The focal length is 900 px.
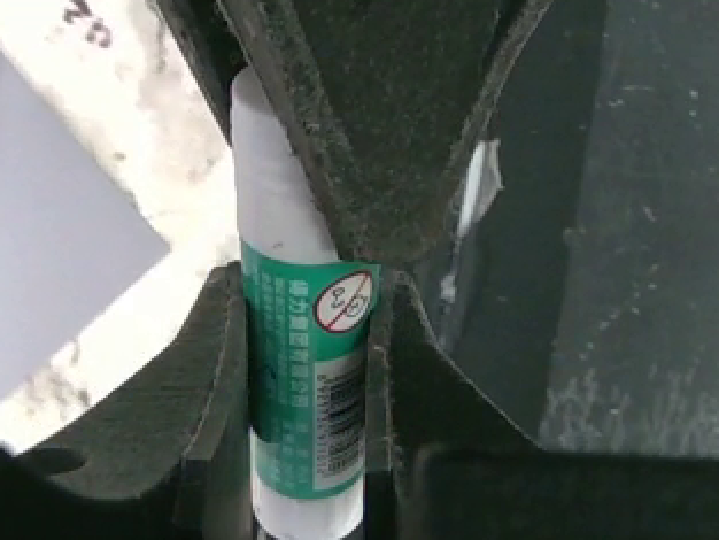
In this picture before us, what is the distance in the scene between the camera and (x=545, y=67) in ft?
1.308

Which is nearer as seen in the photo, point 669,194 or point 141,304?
point 141,304

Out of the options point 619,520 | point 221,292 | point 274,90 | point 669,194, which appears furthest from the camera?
point 669,194

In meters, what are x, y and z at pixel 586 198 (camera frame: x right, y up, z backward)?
(0.107, 0.034, -0.421)

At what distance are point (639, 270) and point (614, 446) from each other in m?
0.088

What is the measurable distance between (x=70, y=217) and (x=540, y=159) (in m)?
0.206

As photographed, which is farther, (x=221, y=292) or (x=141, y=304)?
(x=141, y=304)

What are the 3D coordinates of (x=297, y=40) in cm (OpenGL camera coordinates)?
(-0.6, 2.3, -8.7)

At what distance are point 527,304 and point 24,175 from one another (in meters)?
0.225

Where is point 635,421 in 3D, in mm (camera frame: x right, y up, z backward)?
(138, -75, -457)

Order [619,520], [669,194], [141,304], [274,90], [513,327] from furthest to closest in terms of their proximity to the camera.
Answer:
1. [669,194]
2. [513,327]
3. [141,304]
4. [274,90]
5. [619,520]

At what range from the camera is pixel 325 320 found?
0.121 metres

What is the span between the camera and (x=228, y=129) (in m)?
0.120

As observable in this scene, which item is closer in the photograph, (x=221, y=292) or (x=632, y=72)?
(x=221, y=292)

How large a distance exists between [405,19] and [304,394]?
5.3cm

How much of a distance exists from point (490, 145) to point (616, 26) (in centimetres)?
8.9

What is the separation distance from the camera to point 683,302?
1.507ft

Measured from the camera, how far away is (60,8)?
0.310m

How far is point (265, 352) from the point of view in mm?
107

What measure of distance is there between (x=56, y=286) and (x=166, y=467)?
271 millimetres

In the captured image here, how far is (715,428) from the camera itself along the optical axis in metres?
0.484

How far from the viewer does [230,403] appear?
9.5 cm

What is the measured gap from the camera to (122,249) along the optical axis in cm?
33.6
